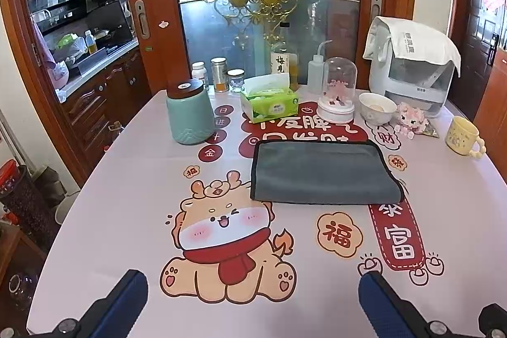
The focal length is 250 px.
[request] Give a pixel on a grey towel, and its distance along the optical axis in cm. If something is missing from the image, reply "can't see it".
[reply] (x=324, y=176), 47.6 centimetres
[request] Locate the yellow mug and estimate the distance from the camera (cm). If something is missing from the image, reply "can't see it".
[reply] (x=462, y=136), 49.4 centimetres
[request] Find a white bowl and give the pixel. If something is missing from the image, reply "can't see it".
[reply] (x=377, y=108)
